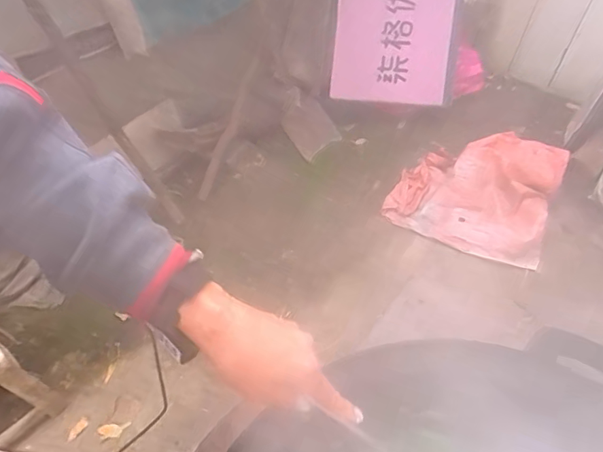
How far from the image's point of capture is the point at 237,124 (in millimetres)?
1921

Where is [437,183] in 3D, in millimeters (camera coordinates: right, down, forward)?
(510, -158, 1754)

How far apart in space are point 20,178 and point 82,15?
1.36 meters

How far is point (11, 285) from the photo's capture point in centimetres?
138.1

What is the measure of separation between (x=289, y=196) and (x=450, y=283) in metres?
0.71

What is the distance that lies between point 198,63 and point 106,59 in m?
0.32

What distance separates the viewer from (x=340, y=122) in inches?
79.07

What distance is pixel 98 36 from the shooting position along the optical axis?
4.900 ft

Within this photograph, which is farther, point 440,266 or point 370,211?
point 370,211

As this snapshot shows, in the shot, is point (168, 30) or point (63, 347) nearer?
point (63, 347)

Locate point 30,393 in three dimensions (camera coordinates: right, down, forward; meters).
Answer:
(-0.658, 0.408, 1.148)

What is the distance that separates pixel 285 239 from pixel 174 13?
0.88 meters

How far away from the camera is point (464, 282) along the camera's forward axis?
1509mm

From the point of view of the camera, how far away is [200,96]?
75.63 inches

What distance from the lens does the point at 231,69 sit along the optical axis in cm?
184.4

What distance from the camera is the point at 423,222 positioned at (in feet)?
5.44

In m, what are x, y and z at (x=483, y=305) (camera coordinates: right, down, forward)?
(0.563, 0.246, 1.436)

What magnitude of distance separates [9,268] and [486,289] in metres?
1.45

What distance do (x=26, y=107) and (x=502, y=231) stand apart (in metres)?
1.51

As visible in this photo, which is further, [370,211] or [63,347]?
[370,211]

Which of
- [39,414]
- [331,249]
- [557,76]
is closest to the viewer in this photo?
[39,414]

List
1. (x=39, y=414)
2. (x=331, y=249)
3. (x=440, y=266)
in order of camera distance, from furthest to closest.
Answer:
(x=331, y=249)
(x=440, y=266)
(x=39, y=414)

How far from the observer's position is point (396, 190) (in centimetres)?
174.8
